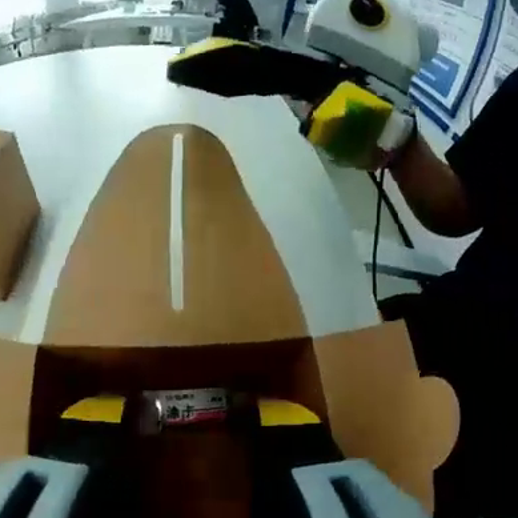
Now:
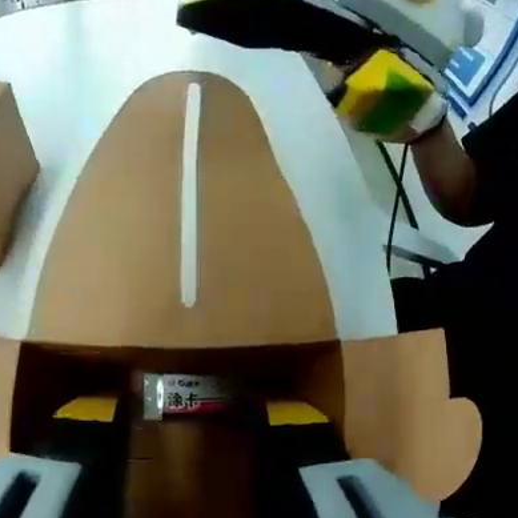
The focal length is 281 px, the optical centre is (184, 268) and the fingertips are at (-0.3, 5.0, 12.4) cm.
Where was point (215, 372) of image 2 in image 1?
[206, 381]
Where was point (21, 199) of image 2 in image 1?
[25, 239]
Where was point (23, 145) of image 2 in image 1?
[27, 190]
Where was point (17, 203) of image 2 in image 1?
[22, 242]
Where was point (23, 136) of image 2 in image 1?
[27, 182]
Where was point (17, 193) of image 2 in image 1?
[22, 233]
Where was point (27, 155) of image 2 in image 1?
[30, 199]
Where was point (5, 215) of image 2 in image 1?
[11, 251]
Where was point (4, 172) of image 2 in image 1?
[12, 213]
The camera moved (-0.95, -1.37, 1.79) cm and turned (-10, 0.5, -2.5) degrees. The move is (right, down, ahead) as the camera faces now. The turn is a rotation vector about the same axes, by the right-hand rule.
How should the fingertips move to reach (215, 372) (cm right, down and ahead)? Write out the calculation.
In image 1: (206, 381)
Lens distortion: small
Without the rotation = (206, 381) rotated by (10, -0.5, 2.5) degrees = (199, 328)
Parallax in y = 328 - 372 = -44 px
Pixels from centre = 328 - 268 = 60 px
Depth = (focal length * move down - pixels from centre * move ahead) / parallax = (281 * (-1.37) - 60 * 1.79) / (-44) = (-384.97 - 107.4) / (-44) = -492.37 / (-44) = 11.2 cm
Right of the camera: about 1.3 cm
Down from the camera: about 4.4 cm
From the fingertips = (right, down, depth) - fingertips = (1.3, 4.4, 11.2) - (-0.3, 5.0, 12.4) = (1.6, -0.6, -1.2) cm
Would closing now pinch that exact spot? yes
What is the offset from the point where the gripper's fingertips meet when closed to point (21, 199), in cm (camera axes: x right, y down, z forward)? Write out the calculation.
In image 1: (25, 239)
Lens distortion: too large to triangulate
Estimated depth: about 17.7 cm
Right of the camera: about -11.9 cm
Down from the camera: about -5.1 cm
From the fingertips = (right, down, depth) - fingertips = (-11.9, -5.1, 17.7) - (-0.3, 5.0, 12.4) = (-11.6, -10.1, 5.3) cm
Would closing now pinch that exact spot? no
